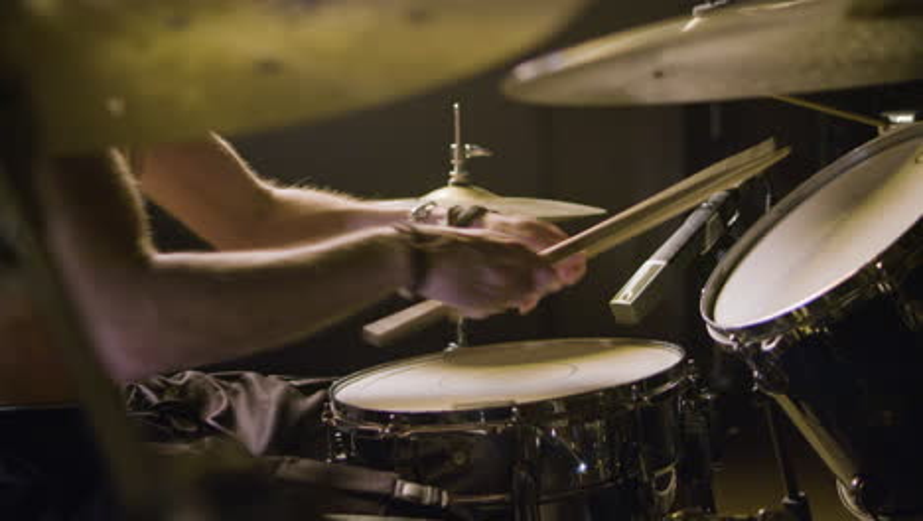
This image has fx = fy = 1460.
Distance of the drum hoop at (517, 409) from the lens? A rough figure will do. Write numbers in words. One hundred twenty-seven centimetres.
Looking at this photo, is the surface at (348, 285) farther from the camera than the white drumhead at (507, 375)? No.
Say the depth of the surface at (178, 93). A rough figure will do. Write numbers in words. Ninety centimetres.
